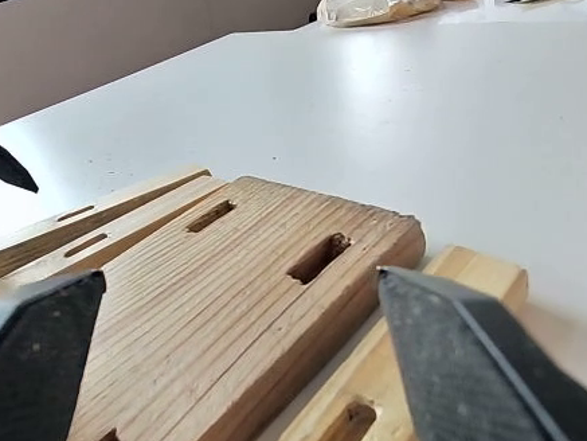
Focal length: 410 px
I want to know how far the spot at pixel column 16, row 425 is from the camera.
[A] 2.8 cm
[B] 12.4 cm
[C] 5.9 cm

C

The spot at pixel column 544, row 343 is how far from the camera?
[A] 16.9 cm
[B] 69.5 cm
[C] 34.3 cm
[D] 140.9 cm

A

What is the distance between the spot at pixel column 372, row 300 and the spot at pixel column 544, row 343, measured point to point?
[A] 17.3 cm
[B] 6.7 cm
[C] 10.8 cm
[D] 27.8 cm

B

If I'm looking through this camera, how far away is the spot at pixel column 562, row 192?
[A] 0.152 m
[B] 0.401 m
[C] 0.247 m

C

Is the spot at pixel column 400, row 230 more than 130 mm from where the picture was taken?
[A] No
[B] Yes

B

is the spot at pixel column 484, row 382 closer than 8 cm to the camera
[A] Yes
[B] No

A

